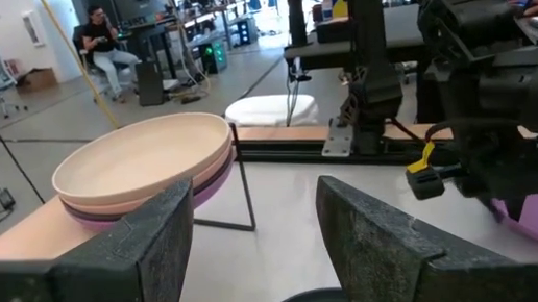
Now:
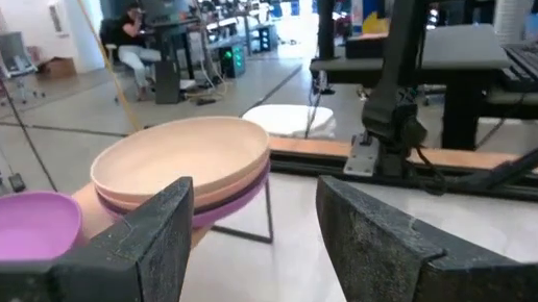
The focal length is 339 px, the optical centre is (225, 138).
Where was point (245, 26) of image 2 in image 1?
[223, 21]
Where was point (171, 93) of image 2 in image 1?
[155, 94]
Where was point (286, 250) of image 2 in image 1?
[269, 237]
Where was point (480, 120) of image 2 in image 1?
hidden
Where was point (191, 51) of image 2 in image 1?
[171, 50]
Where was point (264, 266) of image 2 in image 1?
[248, 255]
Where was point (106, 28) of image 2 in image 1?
[78, 34]
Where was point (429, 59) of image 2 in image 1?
[399, 37]
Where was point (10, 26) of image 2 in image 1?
out of view
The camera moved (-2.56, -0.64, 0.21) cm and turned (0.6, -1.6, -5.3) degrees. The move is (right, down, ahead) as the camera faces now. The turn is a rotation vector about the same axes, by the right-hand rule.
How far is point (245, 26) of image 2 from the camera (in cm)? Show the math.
Same point in image 1: (223, 21)
Lens distortion: small
Corrected for the turn = (223, 21) rotated by (-0.6, 1.6, 5.3) degrees = (243, 26)
Disparity in x = 243 - 245 = -2 px, too small to triangulate
Depth ≈ 485.0 cm
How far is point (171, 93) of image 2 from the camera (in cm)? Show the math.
Same point in image 1: (155, 94)
Lens distortion: small
Corrected for the turn = (155, 94) rotated by (-0.6, 1.6, 5.3) degrees = (169, 92)
Disparity in x = 169 - 171 = -2 px, too small to triangulate
Depth ≈ 396.2 cm
